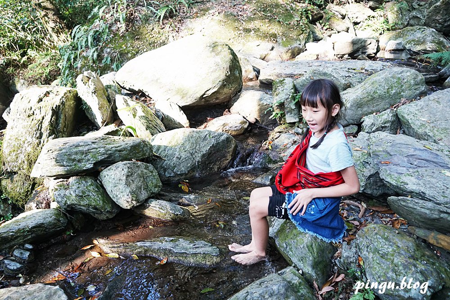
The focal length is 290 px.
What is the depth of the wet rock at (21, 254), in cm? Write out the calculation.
Edges: (12, 252), (33, 258)
Real span: about 23.4 cm
Span in the image = sqrt((33 - 12)^2 + (258 - 252)^2) = 22 px
Distance = focal length * real span / span in the image = 290 * 23.4 / 22 = 308.5 cm
